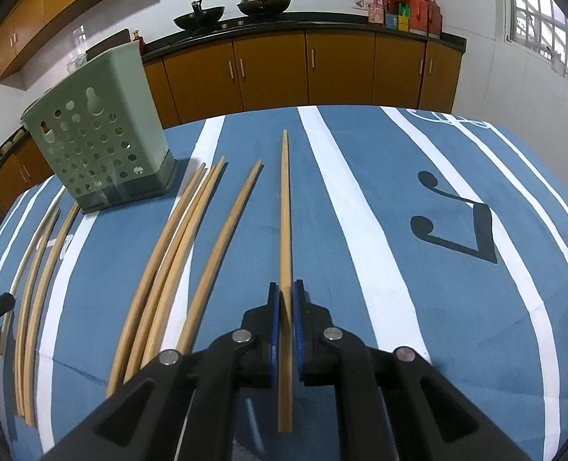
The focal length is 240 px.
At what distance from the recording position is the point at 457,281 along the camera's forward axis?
0.122m

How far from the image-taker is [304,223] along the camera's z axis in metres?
0.164

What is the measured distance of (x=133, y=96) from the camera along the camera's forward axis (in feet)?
0.445

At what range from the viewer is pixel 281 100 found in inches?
47.28

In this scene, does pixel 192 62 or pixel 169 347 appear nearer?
pixel 169 347

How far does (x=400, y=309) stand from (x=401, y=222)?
0.069 metres

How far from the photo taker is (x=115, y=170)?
0.559 feet

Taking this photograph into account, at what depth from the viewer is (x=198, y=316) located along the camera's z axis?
122 mm

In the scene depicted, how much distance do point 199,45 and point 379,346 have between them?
1340 mm

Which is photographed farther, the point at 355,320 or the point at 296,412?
the point at 355,320

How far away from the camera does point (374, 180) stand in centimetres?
19.1

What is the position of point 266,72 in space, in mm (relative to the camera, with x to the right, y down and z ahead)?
(-96, -842, 1054)

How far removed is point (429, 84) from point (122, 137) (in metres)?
1.751

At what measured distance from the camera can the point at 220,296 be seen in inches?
5.18

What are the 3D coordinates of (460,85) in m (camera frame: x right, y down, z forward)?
(1.275, -1.054, 1.096)

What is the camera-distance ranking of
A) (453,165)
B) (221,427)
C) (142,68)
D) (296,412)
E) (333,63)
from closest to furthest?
(221,427) → (296,412) → (142,68) → (453,165) → (333,63)

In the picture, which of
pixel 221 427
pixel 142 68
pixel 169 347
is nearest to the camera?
pixel 221 427

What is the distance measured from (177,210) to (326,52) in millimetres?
1291

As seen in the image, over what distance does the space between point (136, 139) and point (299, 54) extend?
1.218m

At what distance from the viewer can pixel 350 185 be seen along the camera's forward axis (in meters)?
0.189

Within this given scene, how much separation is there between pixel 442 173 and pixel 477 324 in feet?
0.515

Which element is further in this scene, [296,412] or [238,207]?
[238,207]

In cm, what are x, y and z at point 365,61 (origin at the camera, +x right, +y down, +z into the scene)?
(46.8, -97.5, 103.9)
